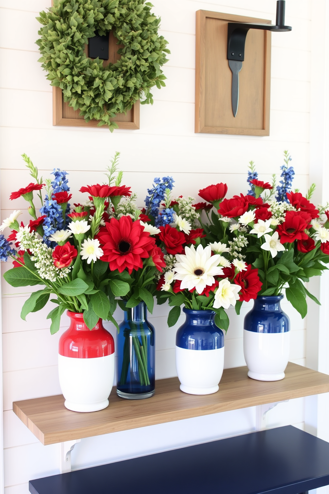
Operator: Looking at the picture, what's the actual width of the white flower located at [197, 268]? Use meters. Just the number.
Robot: 0.10
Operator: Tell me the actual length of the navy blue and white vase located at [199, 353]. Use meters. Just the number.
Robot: 0.18
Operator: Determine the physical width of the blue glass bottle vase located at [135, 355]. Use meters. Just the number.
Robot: 0.08
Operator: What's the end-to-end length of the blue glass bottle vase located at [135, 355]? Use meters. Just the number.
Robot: 0.20
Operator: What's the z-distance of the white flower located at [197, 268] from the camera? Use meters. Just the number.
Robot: 1.58
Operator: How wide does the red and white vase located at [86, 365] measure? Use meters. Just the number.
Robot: 0.11
